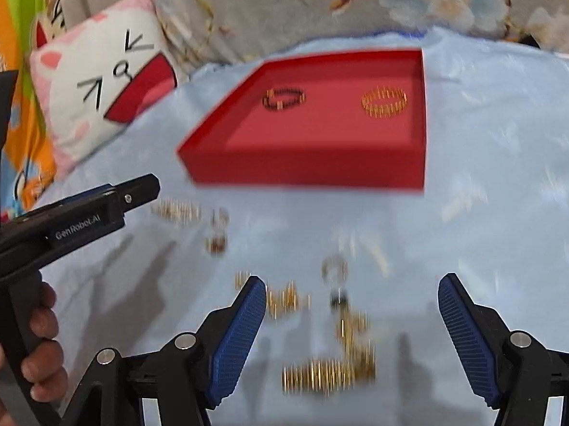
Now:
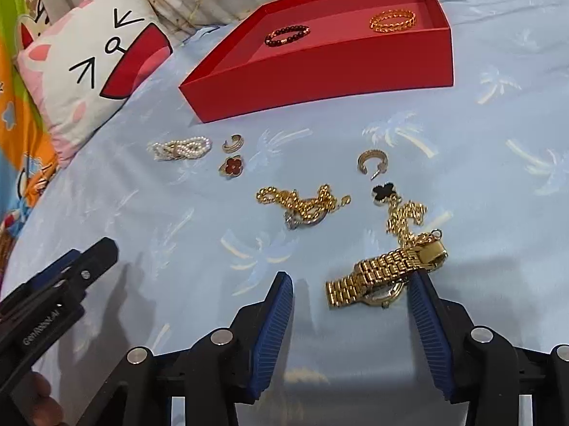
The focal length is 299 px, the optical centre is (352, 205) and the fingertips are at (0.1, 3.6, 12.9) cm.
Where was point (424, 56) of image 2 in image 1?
[398, 165]
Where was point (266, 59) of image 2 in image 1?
[256, 148]
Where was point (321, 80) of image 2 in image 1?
[303, 174]
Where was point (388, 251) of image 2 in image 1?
[334, 356]
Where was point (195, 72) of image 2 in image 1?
[192, 136]
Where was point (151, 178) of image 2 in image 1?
[144, 231]
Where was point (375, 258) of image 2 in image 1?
[323, 360]
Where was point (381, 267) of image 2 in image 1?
[324, 369]
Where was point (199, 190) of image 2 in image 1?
[185, 261]
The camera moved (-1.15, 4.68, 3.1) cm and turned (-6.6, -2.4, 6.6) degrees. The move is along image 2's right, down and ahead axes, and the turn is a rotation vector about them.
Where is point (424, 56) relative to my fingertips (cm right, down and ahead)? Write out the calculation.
Same point in image 1: (398, 165)
Lens distortion: too large to triangulate
Estimated depth ≈ 19.0 cm
Right of the camera ≈ 5.1 cm
Down from the camera ≈ -10.7 cm
Offset = (right, down, depth) − fingertips = (5.1, -10.7, 19.0) − (0.1, 3.6, 12.9) = (5.0, -14.3, 6.1) cm
Between the fingers? no
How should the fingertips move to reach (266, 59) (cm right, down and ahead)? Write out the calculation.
Same point in image 1: (256, 148)
Lens distortion: too large to triangulate
Estimated depth ≈ 20.4 cm
Right of the camera ≈ -6.7 cm
Down from the camera ≈ -11.3 cm
Offset = (right, down, depth) − fingertips = (-6.7, -11.3, 20.4) − (0.1, 3.6, 12.9) = (-6.8, -14.9, 7.5) cm
Between the fingers? no
